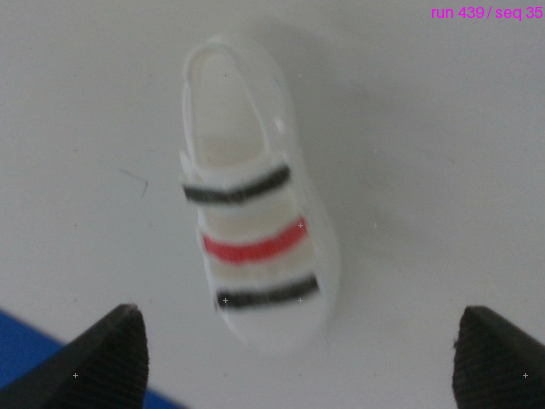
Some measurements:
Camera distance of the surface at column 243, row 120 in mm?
224 mm
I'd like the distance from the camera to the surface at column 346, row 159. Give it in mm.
220 mm
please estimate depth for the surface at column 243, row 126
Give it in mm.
225 mm
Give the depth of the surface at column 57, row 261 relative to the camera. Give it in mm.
243 mm
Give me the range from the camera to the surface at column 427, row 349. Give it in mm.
222 mm
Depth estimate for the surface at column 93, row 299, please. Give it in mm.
242 mm
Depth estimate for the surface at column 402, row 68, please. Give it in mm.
215 mm
